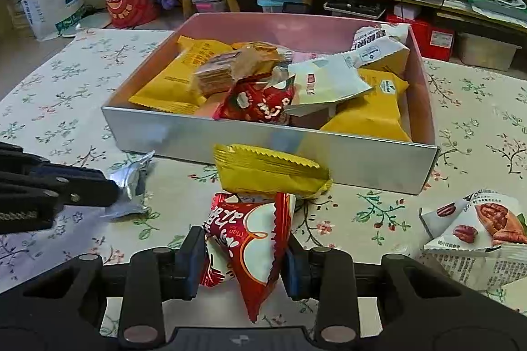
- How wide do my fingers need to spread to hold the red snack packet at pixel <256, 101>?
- 3.0 centimetres
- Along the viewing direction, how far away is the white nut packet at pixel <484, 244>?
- 13.9 centimetres
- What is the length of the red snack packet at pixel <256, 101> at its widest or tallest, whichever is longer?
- 4.4 centimetres
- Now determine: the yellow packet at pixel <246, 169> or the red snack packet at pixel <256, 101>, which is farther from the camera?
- the red snack packet
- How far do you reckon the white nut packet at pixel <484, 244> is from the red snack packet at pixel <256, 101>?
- 16.3 centimetres
